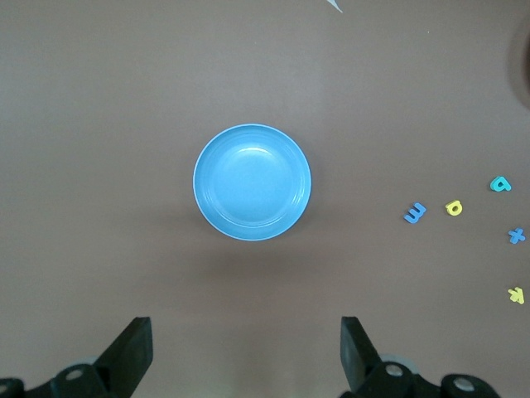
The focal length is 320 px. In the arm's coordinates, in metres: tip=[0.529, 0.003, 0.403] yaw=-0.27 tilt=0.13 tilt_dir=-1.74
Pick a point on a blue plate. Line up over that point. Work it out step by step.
Blue plate: at (252, 174)
Going straight down, the gripper lands at: (258, 188)
Error right in the picture ~ -0.009 m
Error up in the picture ~ 0.025 m
Picture right, in the arm's axes = (cos(yaw), sin(yaw)) = (cos(-0.27), sin(-0.27)) = (0.964, -0.267)
Picture up, in the arm's axes = (-sin(yaw), cos(yaw)) = (0.267, 0.964)
Move = error right * picture right + error up * picture up = -0.009 * (0.964, -0.267) + 0.025 * (0.267, 0.964) = (-0.002, 0.027) m
New position = tip + move = (0.529, 0.003) + (-0.002, 0.027) = (0.527, 0.030) m
Length of the move = sqrt((-0.002)**2 + 0.027**2) = 0.027 m
Lined up before the move (within 0.02 m)? 0.027 >= 0.02, so no
